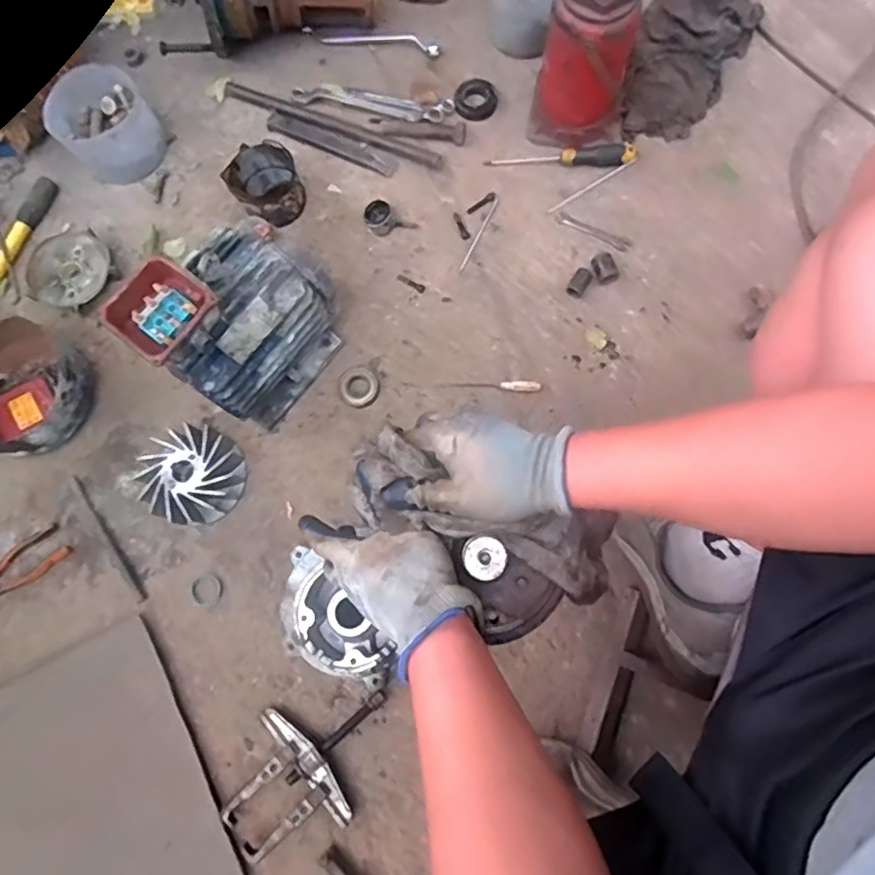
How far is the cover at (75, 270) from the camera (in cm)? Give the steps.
Opposite edges: (24, 270), (115, 269)
Real size across the line of sight ~ 14.3 cm
Size in the image = sqrt((115 - 24)**2 + (270 - 269)**2) = 91 px
Focal length ~ 600 px
Depth = focal length * real size / size in the image = 600 * 14.3 / 91 = 94.3 cm
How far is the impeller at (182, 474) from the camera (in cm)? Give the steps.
Opposite edges: (131, 476), (248, 475)
Real size across the line of sight ~ 16.2 cm
Size in the image = sqrt((248 - 131)**2 + (476 - 475)**2) = 117 px
Depth = focal length * real size / size in the image = 600 * 16.2 / 117 = 83.1 cm
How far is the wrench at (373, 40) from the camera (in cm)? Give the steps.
Opposite edges: (323, 36), (441, 52)
Real size across the line of sight ~ 20.1 cm
Size in the image = sqrt((441 - 323)**2 + (52 - 36)**2) = 119 px
Depth = focal length * real size / size in the image = 600 * 20.1 / 119 = 101.3 cm
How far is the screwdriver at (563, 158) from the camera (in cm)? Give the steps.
Opposite edges: (484, 163), (637, 154)
Real size across the line of sight ~ 23.8 cm
Size in the image = sqrt((637 - 484)**2 + (163 - 154)**2) = 153 px
Depth = focal length * real size / size in the image = 600 * 23.8 / 153 = 93.3 cm
